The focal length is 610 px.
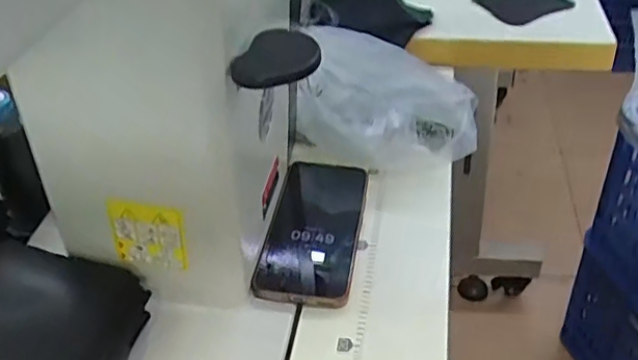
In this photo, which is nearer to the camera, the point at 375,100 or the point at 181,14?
the point at 181,14

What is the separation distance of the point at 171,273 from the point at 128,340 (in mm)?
54

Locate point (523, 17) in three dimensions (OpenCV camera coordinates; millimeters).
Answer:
(333, -266, 968)

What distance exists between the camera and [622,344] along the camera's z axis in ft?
3.503

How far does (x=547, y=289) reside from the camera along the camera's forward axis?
1.445 m

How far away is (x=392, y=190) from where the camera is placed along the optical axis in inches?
21.69

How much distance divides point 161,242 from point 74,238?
66 millimetres

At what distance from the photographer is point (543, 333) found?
135.0cm

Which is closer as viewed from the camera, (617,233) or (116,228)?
(116,228)

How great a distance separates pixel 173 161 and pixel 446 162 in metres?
0.288

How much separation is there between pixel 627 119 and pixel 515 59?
339mm

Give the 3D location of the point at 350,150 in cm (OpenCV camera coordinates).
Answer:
(3.0, -2.8, 57.2)

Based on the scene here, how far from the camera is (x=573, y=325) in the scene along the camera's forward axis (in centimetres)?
129.3

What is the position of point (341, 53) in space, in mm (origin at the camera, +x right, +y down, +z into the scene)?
(22, -120, 577)

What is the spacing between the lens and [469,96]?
0.611m

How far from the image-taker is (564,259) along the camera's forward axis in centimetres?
143.1

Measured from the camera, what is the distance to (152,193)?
0.400m

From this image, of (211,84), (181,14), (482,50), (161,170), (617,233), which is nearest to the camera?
(181,14)

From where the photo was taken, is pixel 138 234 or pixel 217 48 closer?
pixel 217 48

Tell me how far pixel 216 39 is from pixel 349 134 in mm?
254

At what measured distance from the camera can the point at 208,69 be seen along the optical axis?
33.7 centimetres

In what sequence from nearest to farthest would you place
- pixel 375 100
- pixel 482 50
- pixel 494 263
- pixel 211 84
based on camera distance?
pixel 211 84
pixel 375 100
pixel 482 50
pixel 494 263

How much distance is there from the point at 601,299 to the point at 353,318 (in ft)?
2.917
